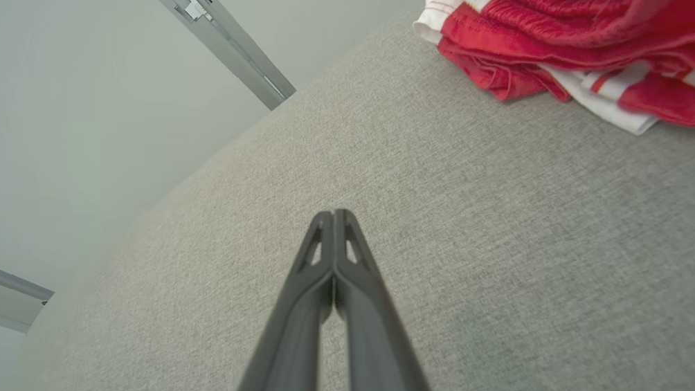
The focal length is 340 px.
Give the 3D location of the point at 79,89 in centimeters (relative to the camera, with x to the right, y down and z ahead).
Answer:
(-52.9, -21.0, 62.6)

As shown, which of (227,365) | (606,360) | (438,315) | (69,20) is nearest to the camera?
(606,360)

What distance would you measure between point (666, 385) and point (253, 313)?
0.190 meters

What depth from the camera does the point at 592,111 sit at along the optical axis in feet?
0.529

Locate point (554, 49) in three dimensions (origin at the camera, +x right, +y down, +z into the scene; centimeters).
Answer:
(9.5, -6.7, 16.0)

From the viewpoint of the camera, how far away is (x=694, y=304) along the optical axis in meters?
0.111

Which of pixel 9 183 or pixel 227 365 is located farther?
pixel 9 183

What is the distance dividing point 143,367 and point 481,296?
24.8 cm

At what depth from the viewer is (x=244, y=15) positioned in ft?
1.993

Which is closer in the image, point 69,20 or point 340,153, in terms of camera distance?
point 340,153

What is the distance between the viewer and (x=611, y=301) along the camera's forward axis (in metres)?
0.123

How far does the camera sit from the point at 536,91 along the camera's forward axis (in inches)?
7.22

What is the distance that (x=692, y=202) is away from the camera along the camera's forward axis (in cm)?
12.6

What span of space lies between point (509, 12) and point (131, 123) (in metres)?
0.750

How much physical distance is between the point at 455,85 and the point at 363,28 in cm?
50.3

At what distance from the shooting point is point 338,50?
26.87 inches

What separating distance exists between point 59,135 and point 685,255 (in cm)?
93.4

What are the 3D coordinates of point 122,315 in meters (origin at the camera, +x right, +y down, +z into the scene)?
(-0.215, 0.116, 0.310)

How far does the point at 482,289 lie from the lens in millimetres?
148

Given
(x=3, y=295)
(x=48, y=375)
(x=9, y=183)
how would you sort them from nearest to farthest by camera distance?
(x=48, y=375) → (x=9, y=183) → (x=3, y=295)

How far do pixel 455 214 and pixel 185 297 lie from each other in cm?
21.4

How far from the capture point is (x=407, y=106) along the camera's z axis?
241 mm

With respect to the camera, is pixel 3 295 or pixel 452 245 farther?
pixel 3 295
